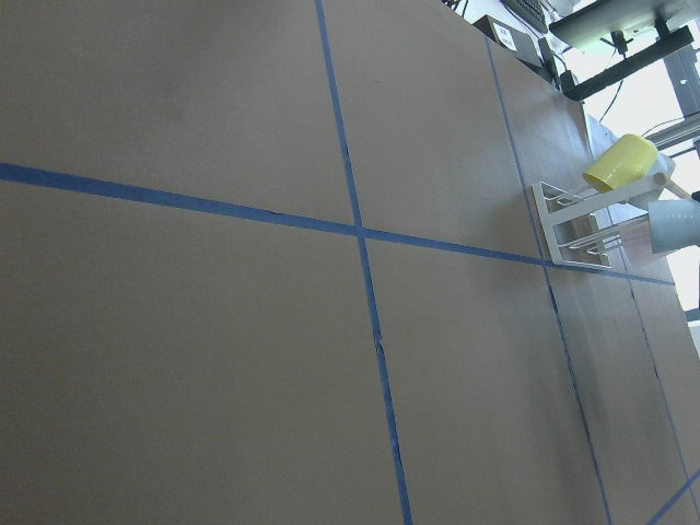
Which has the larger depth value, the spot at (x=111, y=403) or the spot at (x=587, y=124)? the spot at (x=587, y=124)
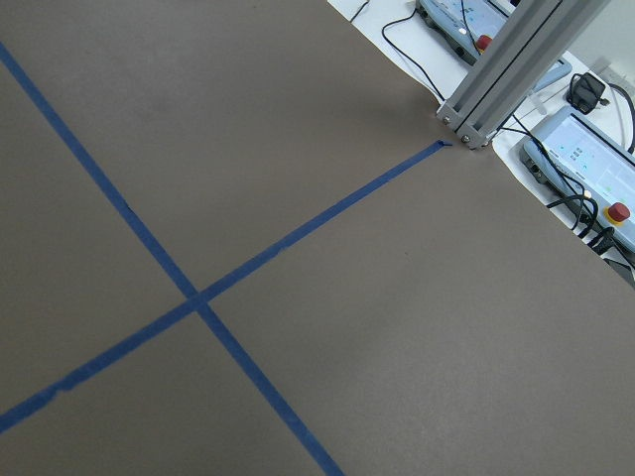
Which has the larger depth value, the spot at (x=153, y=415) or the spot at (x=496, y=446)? the spot at (x=496, y=446)
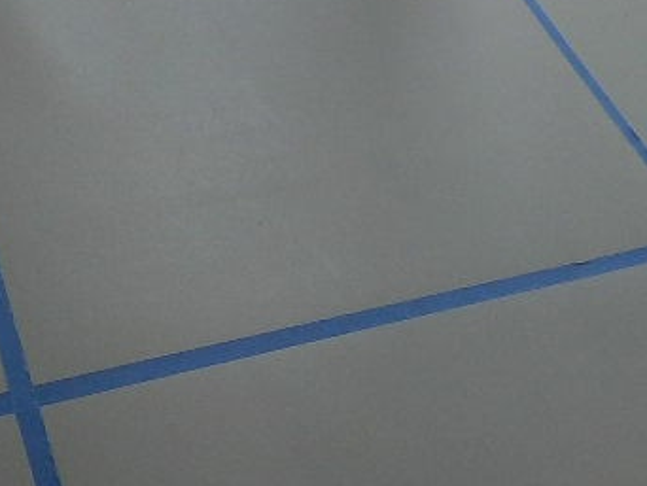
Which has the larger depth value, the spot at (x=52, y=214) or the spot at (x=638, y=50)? the spot at (x=638, y=50)
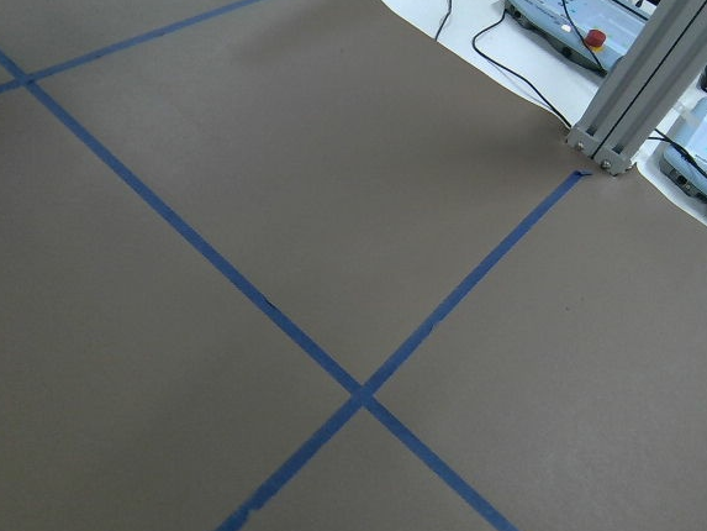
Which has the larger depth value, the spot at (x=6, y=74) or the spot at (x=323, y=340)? the spot at (x=6, y=74)
